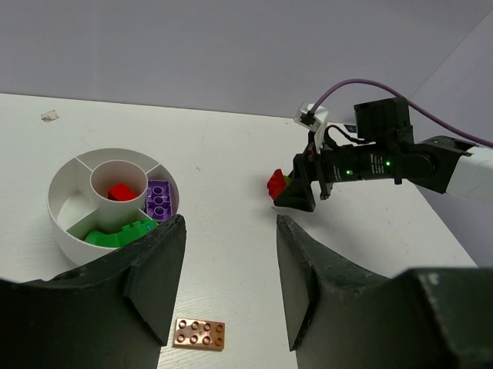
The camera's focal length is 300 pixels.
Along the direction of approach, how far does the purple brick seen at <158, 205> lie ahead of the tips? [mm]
143
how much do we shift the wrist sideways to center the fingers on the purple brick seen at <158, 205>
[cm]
left by 10.0
